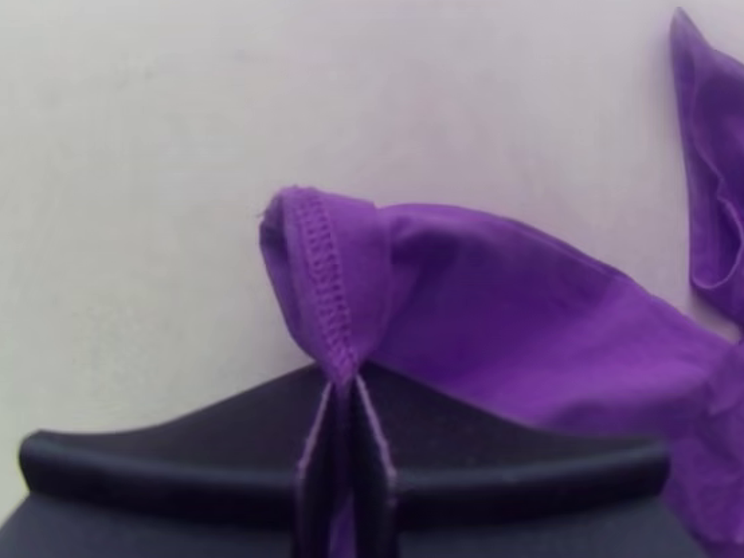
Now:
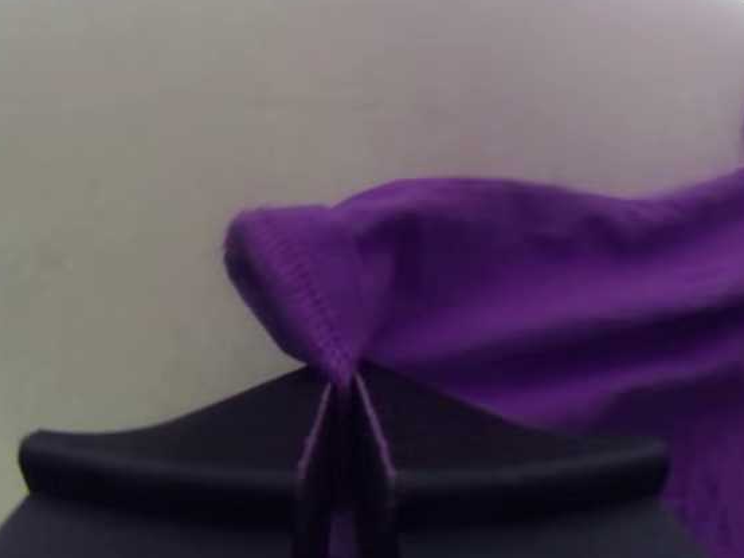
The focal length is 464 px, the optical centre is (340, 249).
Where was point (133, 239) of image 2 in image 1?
out of view
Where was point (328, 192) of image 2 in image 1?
[121, 183]
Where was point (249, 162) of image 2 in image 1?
[42, 170]
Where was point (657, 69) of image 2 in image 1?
out of view
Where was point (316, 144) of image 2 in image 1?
[106, 130]
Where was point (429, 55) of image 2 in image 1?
out of view
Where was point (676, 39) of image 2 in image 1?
out of view
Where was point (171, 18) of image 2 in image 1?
out of view
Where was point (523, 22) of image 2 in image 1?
out of view
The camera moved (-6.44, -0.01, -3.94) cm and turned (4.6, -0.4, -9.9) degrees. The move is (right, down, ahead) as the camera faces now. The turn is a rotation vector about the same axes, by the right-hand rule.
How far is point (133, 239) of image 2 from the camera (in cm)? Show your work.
Same point in image 1: out of view, so can't triangulate
Depth by eye ≈ 17.2 cm
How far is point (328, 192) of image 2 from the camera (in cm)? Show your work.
Same point in image 1: (121, 183)
Lens distortion: too large to triangulate
Depth by eye ≈ 18.5 cm
